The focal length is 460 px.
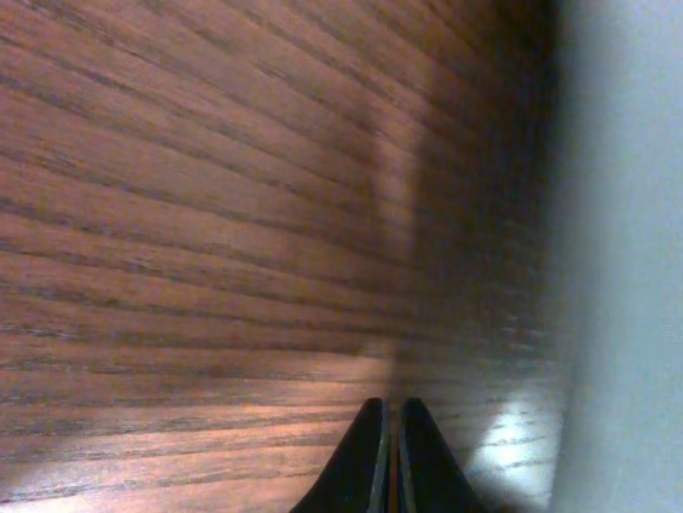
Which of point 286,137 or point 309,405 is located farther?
point 309,405

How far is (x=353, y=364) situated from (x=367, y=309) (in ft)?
0.046

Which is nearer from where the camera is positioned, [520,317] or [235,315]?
[235,315]

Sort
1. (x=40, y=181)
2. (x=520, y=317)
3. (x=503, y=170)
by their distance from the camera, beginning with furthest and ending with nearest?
1. (x=520, y=317)
2. (x=503, y=170)
3. (x=40, y=181)

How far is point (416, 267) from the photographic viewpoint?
11.2 centimetres

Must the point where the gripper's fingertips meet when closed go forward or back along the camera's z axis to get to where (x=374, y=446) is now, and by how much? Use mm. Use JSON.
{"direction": "back", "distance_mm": 23}

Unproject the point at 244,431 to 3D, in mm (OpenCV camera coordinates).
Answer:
(-20, 36, 98)

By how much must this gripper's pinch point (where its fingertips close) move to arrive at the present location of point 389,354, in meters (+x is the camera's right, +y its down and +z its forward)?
(0.003, -0.009, 0.022)

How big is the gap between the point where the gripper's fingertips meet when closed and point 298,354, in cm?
2.3

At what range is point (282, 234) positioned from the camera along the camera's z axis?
3.48 inches

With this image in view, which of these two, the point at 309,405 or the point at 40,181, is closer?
the point at 40,181

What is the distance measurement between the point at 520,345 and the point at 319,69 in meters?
0.117

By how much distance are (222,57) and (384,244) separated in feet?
0.164

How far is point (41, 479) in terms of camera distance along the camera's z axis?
7.9cm

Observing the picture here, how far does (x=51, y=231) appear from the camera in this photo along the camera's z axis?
6.8cm

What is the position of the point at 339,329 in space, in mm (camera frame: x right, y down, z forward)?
(0, 16, 105)

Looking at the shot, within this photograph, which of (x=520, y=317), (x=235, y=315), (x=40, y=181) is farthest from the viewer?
(x=520, y=317)

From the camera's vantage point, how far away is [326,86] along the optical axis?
0.084m

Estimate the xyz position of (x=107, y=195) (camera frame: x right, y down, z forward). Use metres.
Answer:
(-0.034, -0.009, 0.070)

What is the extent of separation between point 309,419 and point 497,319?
0.067 m

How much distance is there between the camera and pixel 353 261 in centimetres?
10.0

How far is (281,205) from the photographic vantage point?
0.086 metres

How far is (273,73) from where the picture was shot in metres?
0.078

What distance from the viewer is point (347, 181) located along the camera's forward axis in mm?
93

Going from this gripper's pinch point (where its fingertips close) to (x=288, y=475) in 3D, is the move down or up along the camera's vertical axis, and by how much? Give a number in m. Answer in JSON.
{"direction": "down", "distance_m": 0.017}

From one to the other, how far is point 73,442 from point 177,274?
0.104 ft
